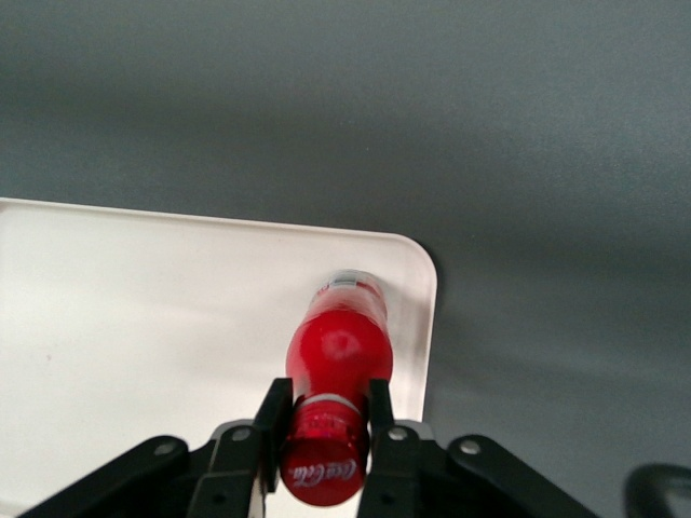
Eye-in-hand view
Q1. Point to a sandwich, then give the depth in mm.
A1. I don't see a sandwich.

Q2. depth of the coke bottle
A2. Depth: 160 millimetres.

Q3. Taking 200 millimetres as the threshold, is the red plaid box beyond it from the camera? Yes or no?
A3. I'd need a view that shows the red plaid box, and this one doesn't.

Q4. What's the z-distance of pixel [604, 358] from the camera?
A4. I'd say 291 millimetres.

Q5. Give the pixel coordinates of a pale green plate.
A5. I can't answer that: there isn't a pale green plate in the photo.

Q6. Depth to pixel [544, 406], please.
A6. About 297 millimetres from the camera.

